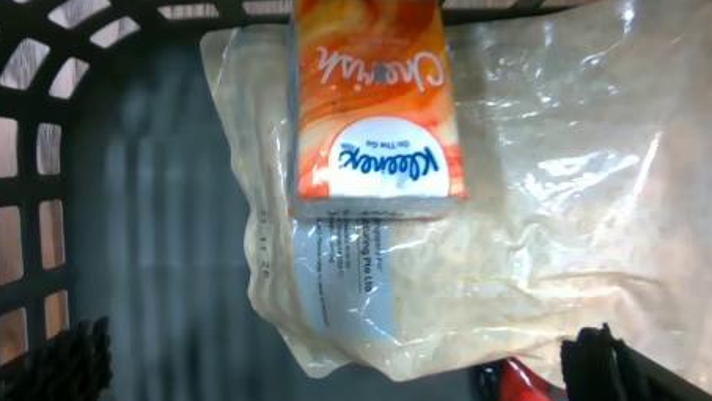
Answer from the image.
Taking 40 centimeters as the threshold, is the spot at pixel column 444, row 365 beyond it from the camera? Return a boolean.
false

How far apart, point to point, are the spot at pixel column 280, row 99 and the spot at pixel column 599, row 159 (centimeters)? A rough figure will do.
~11 centimeters

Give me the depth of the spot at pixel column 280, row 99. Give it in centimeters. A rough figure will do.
~18 centimeters

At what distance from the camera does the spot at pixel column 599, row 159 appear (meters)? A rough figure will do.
~0.18 meters

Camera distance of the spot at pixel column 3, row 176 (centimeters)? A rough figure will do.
~16 centimeters

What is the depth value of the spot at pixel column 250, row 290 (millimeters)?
~207 millimeters

